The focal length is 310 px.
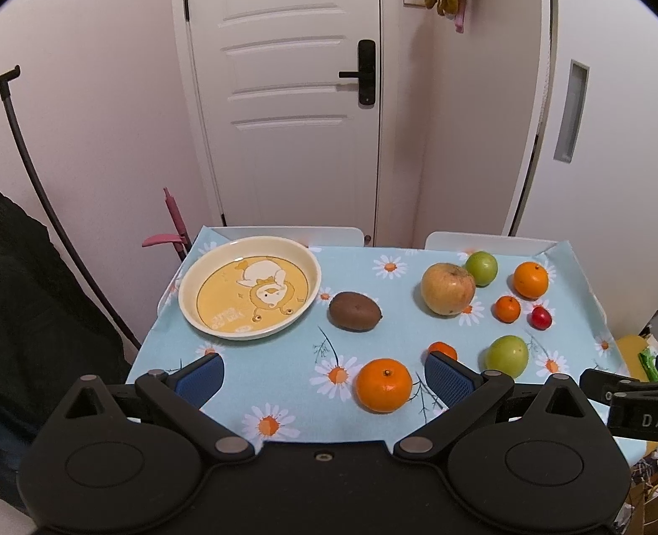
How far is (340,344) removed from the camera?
14.58 inches

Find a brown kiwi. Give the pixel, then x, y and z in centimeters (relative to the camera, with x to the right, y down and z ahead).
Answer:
(355, 310), at (3.1, 5.1, 36.9)

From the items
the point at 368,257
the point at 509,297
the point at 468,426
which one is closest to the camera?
the point at 468,426

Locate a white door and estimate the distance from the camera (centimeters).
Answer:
[286,111], 115.8 centimeters

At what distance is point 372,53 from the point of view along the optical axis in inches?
38.00

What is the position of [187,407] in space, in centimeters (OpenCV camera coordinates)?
(-3.8, 3.7, 7.2)

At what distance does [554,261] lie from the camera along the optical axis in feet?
1.484

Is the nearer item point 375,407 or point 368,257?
point 375,407

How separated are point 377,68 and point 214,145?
769mm

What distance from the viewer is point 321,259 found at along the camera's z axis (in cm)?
49.1

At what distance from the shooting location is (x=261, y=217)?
150.5 centimetres

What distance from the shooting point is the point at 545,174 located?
0.458 metres

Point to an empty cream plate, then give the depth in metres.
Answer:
(189, 311), 0.379 metres

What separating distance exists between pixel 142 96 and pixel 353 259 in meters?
0.960

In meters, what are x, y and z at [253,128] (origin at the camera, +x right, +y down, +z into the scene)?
(-0.316, -0.593, 1.208)

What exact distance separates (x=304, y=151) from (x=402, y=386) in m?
1.175

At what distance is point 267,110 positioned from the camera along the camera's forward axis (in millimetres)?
1158

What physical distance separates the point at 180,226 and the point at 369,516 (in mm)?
688

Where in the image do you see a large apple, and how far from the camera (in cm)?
(447,288), 36.2 cm

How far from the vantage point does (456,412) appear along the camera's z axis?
2.78 inches

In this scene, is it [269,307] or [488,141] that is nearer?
[269,307]
